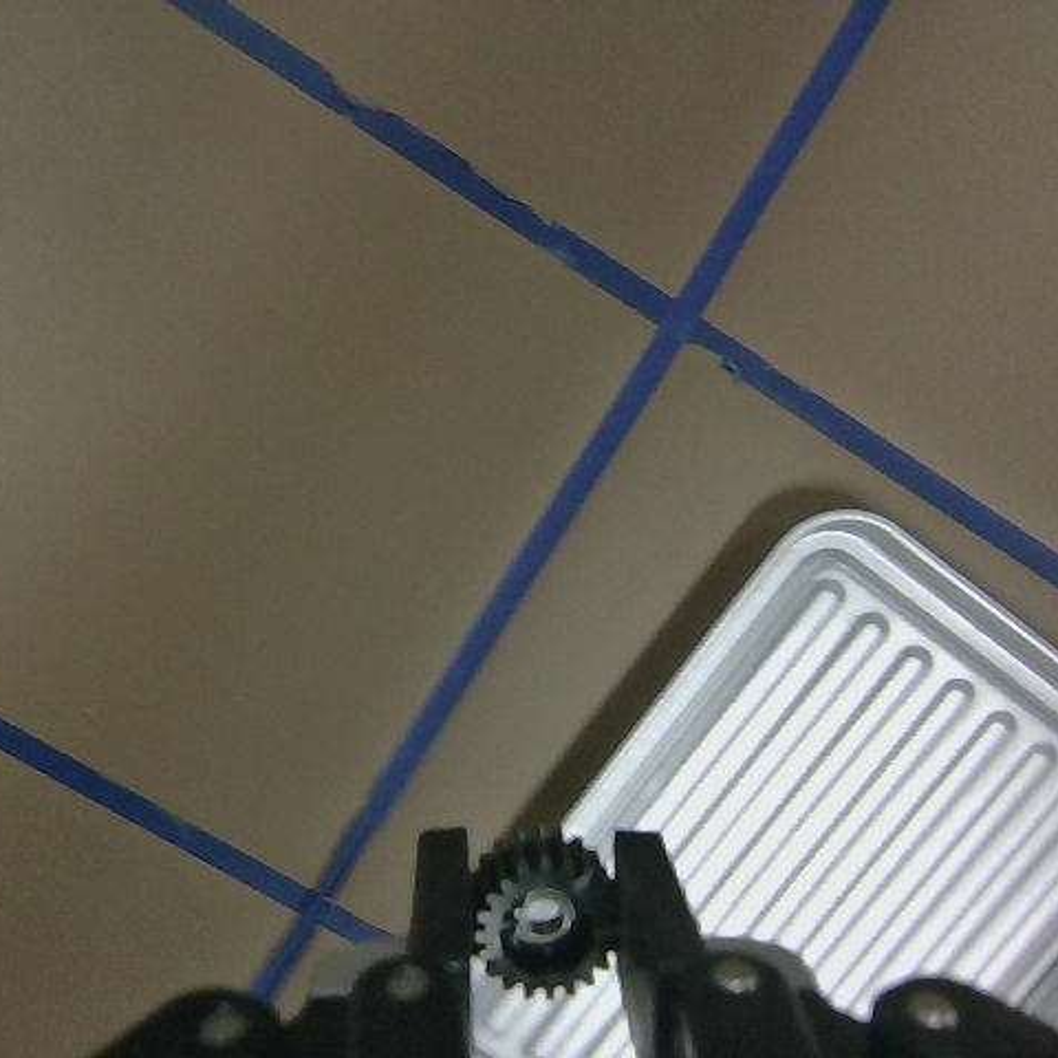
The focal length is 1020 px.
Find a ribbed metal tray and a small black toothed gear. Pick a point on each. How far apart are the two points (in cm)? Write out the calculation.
Ribbed metal tray: pixel (889, 787), depth: about 35.5 cm
Small black toothed gear: pixel (532, 869), depth: about 14.9 cm
Offset in the image plane: about 14.3 cm
Depth offset = 35.5 - 14.9 = 20.6 cm
Total distance = sqrt(offset in the image plane^2 + depth offset^2) = sqrt(14.3^2 + 20.6^2) = 25.1 cm
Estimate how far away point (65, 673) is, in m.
0.344
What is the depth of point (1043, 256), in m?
0.331
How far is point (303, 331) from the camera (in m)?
0.329
